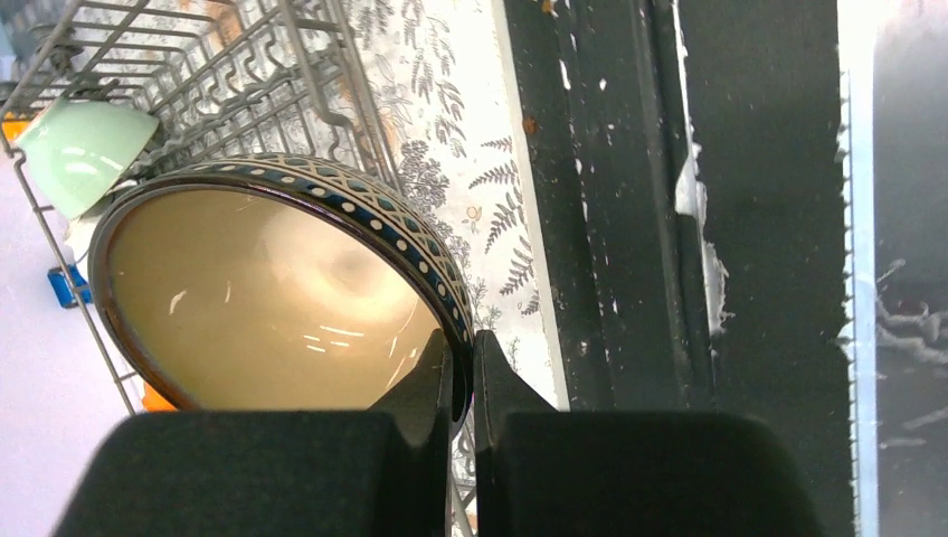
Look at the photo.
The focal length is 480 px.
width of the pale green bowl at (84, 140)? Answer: 9.7 centimeters
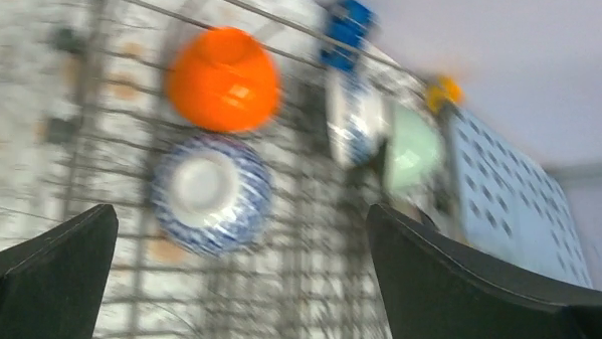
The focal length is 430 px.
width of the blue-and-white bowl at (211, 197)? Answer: 10.6 centimeters
